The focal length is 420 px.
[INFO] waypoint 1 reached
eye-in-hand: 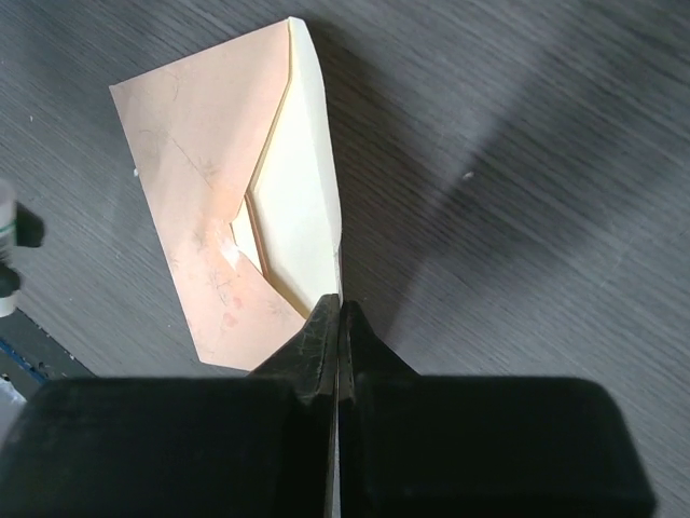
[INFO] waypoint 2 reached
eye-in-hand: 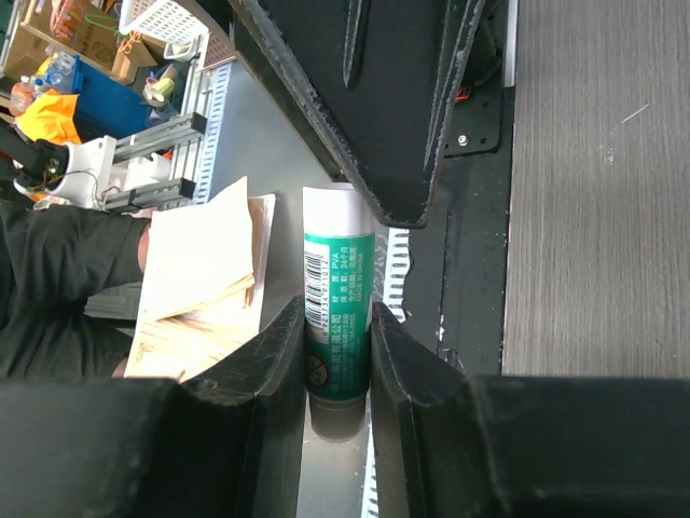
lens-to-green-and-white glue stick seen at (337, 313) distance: 11.2 cm.
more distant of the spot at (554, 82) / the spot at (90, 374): The spot at (90, 374).
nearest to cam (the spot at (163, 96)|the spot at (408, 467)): The spot at (408, 467).
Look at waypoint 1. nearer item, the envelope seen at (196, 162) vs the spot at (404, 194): The spot at (404, 194).
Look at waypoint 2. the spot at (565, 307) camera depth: 35.9 cm.
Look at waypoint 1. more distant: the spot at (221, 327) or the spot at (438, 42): The spot at (221, 327).
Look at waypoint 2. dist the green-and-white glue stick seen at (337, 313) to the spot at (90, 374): 84.4 cm.
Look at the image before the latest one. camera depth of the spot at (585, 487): 3.0 cm.
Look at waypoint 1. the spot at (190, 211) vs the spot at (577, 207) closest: The spot at (577, 207).
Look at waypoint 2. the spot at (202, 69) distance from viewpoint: 74.5 cm.
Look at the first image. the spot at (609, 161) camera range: 13.8 cm.
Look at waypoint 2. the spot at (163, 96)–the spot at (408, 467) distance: 256.1 cm.
